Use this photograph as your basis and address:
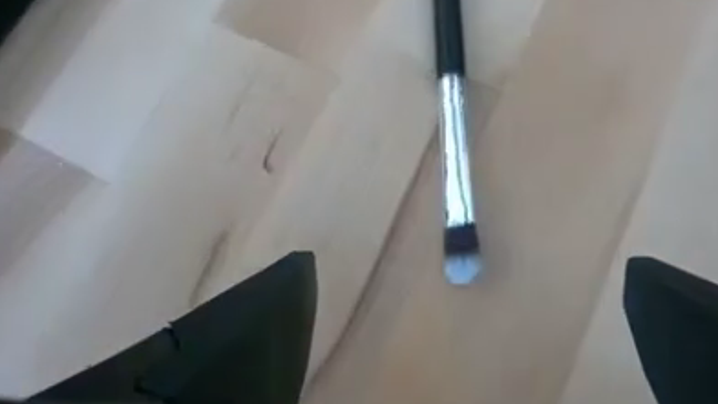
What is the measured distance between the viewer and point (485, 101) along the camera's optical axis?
16.0 centimetres

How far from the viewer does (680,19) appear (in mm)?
159

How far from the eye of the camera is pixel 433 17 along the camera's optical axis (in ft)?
0.55

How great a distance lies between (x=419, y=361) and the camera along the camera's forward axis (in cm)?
14.5

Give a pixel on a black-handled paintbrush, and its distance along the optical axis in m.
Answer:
[450,116], 0.156 m

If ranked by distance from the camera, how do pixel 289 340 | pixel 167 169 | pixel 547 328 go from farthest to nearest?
pixel 167 169
pixel 547 328
pixel 289 340

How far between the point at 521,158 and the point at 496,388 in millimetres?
59

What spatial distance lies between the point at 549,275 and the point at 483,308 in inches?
0.73

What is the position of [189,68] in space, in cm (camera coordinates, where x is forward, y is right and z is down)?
(17.3, -4.8, -3.8)

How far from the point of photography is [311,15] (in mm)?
173

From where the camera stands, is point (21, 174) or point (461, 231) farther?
point (21, 174)

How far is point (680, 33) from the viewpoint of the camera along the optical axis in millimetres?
158

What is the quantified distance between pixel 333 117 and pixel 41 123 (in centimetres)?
8.3

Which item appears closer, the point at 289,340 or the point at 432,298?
the point at 289,340

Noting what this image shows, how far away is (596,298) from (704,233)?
3.3 centimetres

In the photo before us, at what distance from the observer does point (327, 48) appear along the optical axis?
17.0cm

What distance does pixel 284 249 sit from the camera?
0.16 meters

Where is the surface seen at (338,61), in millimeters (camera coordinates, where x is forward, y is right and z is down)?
(168, -5, -40)
